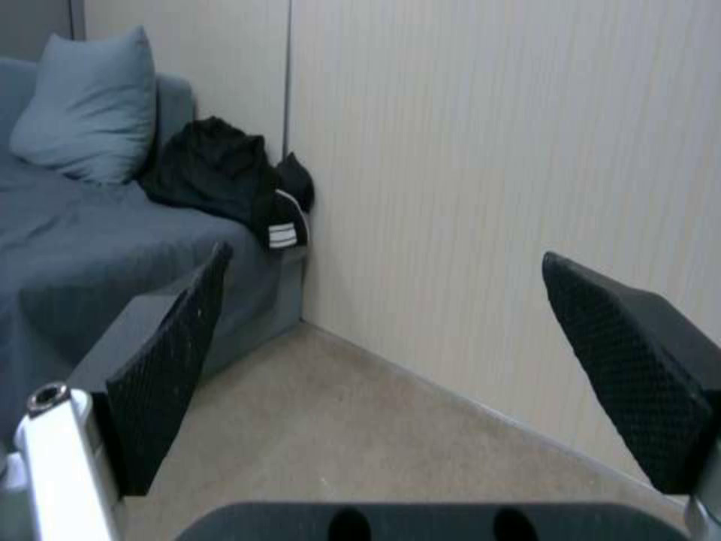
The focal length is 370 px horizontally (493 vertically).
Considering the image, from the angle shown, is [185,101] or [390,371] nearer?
[390,371]

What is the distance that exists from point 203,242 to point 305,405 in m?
0.35

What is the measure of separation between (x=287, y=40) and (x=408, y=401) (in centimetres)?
83.8

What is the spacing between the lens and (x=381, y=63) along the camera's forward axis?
3.046 ft

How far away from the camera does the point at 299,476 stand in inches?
26.82

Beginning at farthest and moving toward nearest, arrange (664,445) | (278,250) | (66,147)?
(66,147) > (278,250) > (664,445)

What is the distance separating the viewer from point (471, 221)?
2.818 feet

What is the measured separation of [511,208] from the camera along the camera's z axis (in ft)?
2.65

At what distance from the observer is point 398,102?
3.011 feet

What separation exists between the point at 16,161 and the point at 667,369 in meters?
1.68

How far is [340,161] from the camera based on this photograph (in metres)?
1.03

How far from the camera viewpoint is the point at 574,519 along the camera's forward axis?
0.167 ft

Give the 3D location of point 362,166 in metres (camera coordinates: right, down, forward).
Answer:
(-0.001, -0.214, 1.000)

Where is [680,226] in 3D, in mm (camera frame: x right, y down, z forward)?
(569, -61, 655)

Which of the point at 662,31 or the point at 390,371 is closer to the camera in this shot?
the point at 662,31

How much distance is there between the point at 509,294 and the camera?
0.83 meters

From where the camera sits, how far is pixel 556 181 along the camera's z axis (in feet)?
2.47

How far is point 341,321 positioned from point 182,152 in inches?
24.58

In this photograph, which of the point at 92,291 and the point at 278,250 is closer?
the point at 92,291

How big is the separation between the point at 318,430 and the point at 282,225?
41.9cm

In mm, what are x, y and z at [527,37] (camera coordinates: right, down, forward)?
(337, -359, 747)

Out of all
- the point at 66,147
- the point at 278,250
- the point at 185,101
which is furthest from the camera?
the point at 185,101

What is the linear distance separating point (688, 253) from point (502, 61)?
0.44 m
